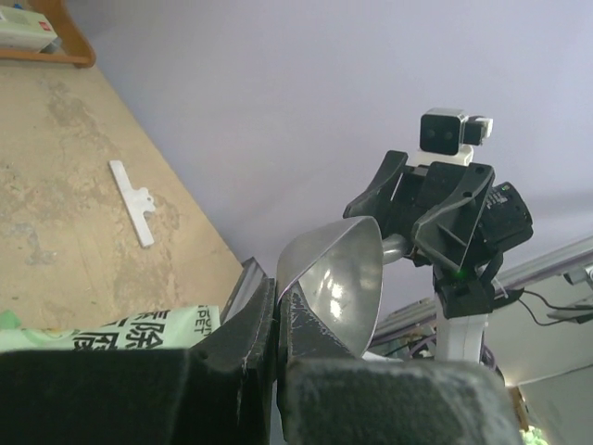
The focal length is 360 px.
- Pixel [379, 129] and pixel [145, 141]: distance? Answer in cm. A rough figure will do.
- roughly 45 cm
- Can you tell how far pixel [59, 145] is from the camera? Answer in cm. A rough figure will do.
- Somewhere near 50 cm.
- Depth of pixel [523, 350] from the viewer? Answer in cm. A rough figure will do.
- Around 222 cm.
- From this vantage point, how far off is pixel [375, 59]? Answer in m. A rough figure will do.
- 0.63 m from the camera.
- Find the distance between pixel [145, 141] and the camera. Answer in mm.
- It's 685 mm away.
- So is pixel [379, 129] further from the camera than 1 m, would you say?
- No.
